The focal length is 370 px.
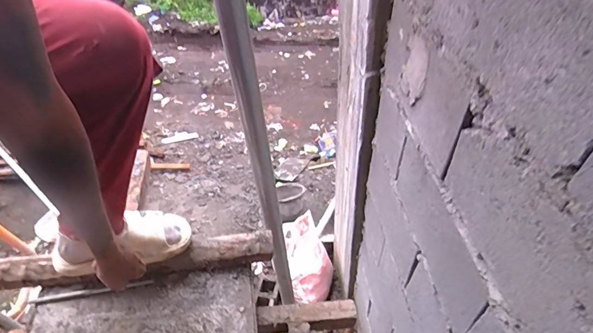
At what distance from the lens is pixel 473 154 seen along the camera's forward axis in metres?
0.597

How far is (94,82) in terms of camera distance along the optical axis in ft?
1.547

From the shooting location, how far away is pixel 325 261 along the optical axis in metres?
2.108

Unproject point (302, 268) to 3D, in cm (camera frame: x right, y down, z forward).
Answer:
(3.0, 58.0, 206.2)

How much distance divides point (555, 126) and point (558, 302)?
0.654ft

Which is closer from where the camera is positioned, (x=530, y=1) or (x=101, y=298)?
(x=530, y=1)

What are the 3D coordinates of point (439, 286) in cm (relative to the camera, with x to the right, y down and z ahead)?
(29.1, 24.9, 76.8)

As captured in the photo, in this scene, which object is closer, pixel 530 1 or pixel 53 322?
pixel 530 1

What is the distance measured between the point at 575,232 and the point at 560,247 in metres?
0.031

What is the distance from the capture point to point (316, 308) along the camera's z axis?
805mm

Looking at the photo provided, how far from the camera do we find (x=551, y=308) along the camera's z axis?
447 mm

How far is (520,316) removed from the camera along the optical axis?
508mm

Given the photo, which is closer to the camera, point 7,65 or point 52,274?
point 7,65

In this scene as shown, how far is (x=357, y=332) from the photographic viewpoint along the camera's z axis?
1.911 metres

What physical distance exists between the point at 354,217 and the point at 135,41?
1.232 meters

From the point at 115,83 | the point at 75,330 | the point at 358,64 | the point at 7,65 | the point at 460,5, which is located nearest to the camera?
the point at 7,65

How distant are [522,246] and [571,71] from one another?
0.221 meters

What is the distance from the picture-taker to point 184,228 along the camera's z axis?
782 millimetres

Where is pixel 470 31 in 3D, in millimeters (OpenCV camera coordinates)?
(251, -195, 575)

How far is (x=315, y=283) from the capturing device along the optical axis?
2005mm

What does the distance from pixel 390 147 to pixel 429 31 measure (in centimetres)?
37.7

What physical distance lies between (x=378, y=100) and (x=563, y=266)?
0.728 metres

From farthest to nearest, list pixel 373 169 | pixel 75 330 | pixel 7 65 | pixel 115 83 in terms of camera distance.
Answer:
pixel 373 169, pixel 75 330, pixel 115 83, pixel 7 65
